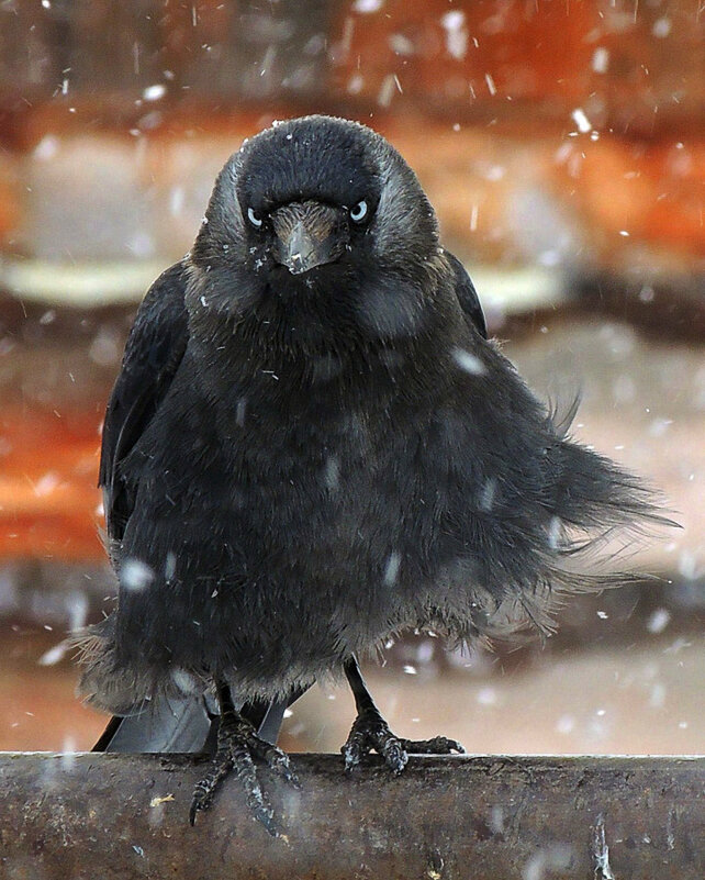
For this image, determine the depth of the black bird at (323, 457). No need to be exact.

579 mm.

Estimate depth: point (412, 486). No need to be exact.

588 mm.

Point (320, 311) from the black bird at (323, 457), distance? No need to be exact.

45 mm.

Find which of point (320, 311) and point (619, 692) lies farther from the camera.

Point (619, 692).

